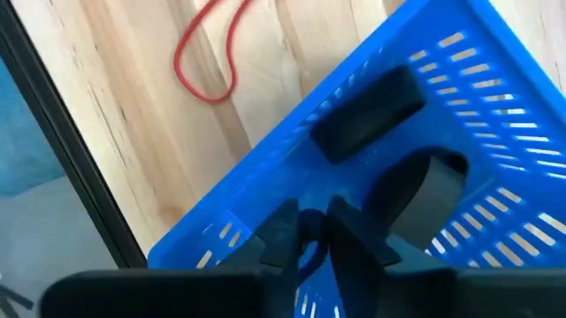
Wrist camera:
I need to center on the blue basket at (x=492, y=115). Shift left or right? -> right
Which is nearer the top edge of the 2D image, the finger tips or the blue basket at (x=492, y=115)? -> the blue basket at (x=492, y=115)
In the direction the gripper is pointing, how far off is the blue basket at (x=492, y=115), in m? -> approx. 0.019 meters
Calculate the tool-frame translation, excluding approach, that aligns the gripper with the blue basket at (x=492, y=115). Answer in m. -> right by 0.072 meters / up by 0.032 meters
